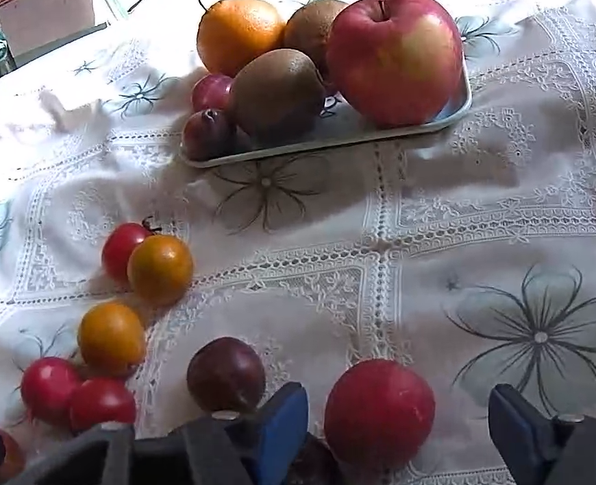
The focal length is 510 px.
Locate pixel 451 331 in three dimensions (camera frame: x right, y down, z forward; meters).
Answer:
(0.064, 0.037, 0.205)

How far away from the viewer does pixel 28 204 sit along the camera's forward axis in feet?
1.21

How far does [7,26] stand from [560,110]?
100.2cm

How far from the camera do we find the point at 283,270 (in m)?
0.27

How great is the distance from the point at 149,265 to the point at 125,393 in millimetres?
71

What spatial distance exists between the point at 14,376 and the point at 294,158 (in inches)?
8.78

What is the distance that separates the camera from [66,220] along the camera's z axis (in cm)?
34.7

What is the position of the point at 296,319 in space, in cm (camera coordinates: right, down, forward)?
(-0.1, 3.6, 24.2)

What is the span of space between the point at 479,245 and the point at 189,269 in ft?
0.51

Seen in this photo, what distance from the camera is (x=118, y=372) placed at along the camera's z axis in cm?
25.3

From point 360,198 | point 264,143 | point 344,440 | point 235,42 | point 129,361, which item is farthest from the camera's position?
point 235,42

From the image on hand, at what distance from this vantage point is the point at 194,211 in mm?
319

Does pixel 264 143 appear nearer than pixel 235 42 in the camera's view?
Yes

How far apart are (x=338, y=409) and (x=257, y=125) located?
184mm

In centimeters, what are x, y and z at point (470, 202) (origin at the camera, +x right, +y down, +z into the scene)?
(8.7, -2.1, 24.9)

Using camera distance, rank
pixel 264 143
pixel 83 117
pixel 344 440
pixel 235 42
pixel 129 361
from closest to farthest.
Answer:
pixel 344 440
pixel 129 361
pixel 264 143
pixel 235 42
pixel 83 117

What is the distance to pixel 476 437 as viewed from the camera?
0.577 feet

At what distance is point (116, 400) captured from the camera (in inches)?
9.03

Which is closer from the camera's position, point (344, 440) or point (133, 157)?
point (344, 440)

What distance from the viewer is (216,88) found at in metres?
0.33

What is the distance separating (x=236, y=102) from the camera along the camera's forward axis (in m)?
0.30

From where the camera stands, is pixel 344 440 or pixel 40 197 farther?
pixel 40 197

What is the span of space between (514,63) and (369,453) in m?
0.25
